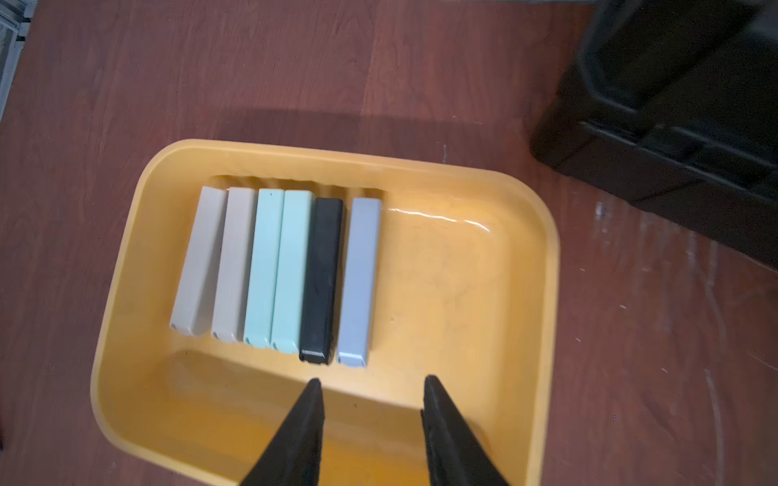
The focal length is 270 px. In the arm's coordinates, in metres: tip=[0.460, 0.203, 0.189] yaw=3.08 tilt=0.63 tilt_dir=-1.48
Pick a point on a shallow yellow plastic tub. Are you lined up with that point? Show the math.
Shallow yellow plastic tub: pixel (193, 400)
Where the gripper would land if lowered straight down: (399, 324)
Gap right in the picture ~ -0.214 m
Gap up in the picture ~ -0.076 m
Picture right, in the arm's axes = (cos(yaw), sin(yaw)) = (cos(3.08), sin(3.08)) = (-0.998, 0.062)
Picture up, in the arm's axes = (-sin(yaw), cos(yaw)) = (-0.062, -0.998)
Move = gap right * picture right + gap up * picture up = -0.214 * (-0.998, 0.062) + (-0.076) * (-0.062, -0.998) = (0.218, 0.063) m
Target = tip + move = (0.460, 0.203) + (0.218, 0.063) = (0.678, 0.266) m
Distance to move = sqrt(0.218**2 + 0.063**2) = 0.227 m
Lined up (within 0.02 m)? 0.227 >= 0.02, so no
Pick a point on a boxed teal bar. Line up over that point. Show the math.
Boxed teal bar: pixel (271, 196)
Where the gripper would land if lowered straight down: (399, 324)
Gap right in the picture ~ -0.121 m
Gap up in the picture ~ 0.114 m
Picture right, in the arm's axes = (cos(yaw), sin(yaw)) = (cos(3.08), sin(3.08)) = (-0.998, 0.062)
Picture up, in the arm's axes = (-sin(yaw), cos(yaw)) = (-0.062, -0.998)
Move = gap right * picture right + gap up * picture up = -0.121 * (-0.998, 0.062) + 0.114 * (-0.062, -0.998) = (0.114, -0.121) m
Target = tip + move = (0.460, 0.203) + (0.114, -0.121) = (0.574, 0.082) m
Distance to move = sqrt(0.114**2 + (-0.121)**2) = 0.166 m
Lined up already (within 0.02 m)? 0.166 >= 0.02, so no
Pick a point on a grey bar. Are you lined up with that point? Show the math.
Grey bar: pixel (366, 208)
Where the gripper would land if lowered straight down: (399, 324)
Gap right in the picture ~ -0.028 m
Gap up in the picture ~ 0.099 m
Picture right, in the arm's axes = (cos(yaw), sin(yaw)) = (cos(3.08), sin(3.08)) = (-0.998, 0.062)
Picture up, in the arm's axes = (-sin(yaw), cos(yaw)) = (-0.062, -0.998)
Move = gap right * picture right + gap up * picture up = -0.028 * (-0.998, 0.062) + 0.099 * (-0.062, -0.998) = (0.022, -0.101) m
Target = tip + move = (0.460, 0.203) + (0.022, -0.101) = (0.482, 0.102) m
Distance to move = sqrt(0.022**2 + (-0.101)**2) = 0.103 m
Lined up (within 0.02 m)? 0.103 >= 0.02, so no
